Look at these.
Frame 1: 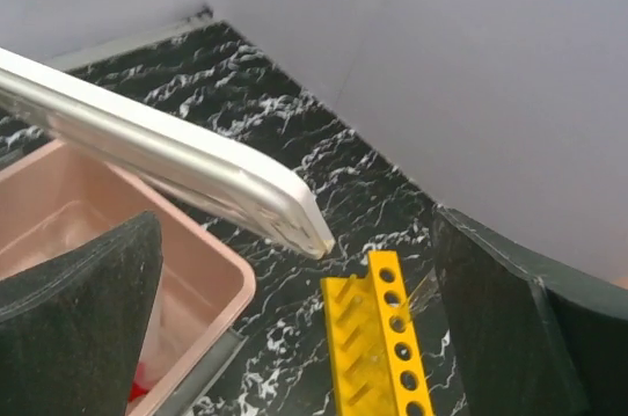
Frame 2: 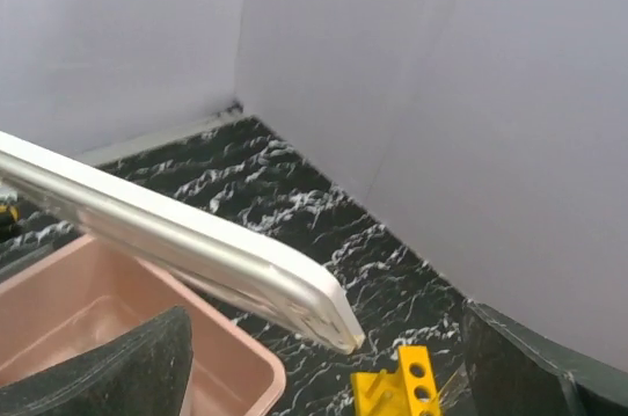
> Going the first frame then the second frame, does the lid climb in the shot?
No
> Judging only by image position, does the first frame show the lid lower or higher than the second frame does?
Higher
